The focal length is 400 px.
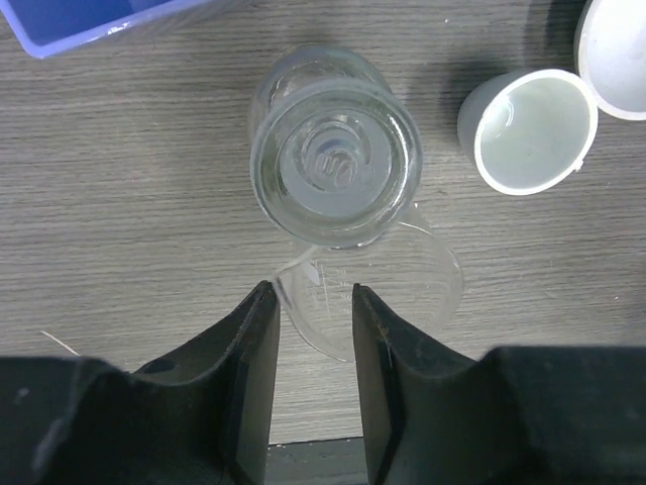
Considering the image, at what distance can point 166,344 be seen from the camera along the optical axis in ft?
0.716

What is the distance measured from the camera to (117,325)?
20.9 centimetres

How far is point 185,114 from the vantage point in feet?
0.529

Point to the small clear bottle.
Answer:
(333, 162)

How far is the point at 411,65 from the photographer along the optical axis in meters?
0.160

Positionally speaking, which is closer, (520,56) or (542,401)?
(542,401)

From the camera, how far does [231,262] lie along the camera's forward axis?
197mm

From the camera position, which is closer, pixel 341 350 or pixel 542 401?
pixel 542 401

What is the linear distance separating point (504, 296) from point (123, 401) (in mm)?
224

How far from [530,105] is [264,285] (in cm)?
12.6

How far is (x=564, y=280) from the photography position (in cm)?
22.2

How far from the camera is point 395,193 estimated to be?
0.091 metres

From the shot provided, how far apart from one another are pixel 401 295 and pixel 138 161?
0.476 ft

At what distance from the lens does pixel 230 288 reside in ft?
0.671

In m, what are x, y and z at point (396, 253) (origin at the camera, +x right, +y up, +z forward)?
(0.037, -0.004, 0.203)

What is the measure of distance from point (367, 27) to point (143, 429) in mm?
156

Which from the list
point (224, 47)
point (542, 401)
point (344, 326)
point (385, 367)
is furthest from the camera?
point (344, 326)

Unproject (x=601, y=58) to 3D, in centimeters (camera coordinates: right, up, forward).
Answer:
(10.7, 7.2, 15.2)
